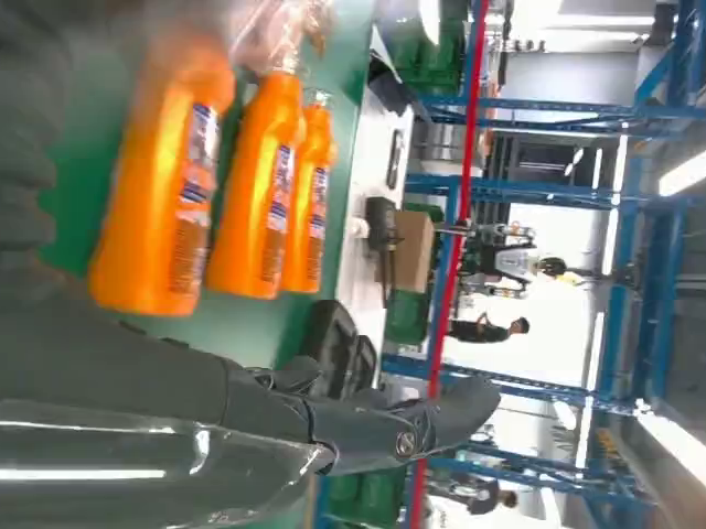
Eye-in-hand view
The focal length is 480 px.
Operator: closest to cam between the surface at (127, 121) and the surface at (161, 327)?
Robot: the surface at (127, 121)
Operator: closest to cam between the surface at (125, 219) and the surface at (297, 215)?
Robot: the surface at (125, 219)
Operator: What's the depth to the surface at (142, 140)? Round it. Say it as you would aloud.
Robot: forty centimetres
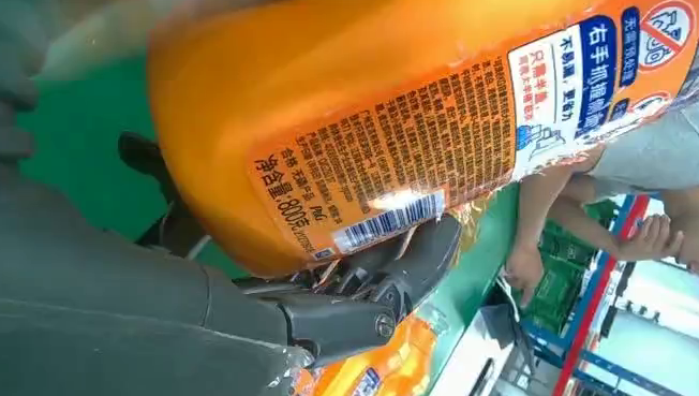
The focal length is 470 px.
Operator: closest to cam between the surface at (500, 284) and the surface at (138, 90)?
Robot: the surface at (138, 90)
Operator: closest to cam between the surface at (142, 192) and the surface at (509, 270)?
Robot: the surface at (142, 192)
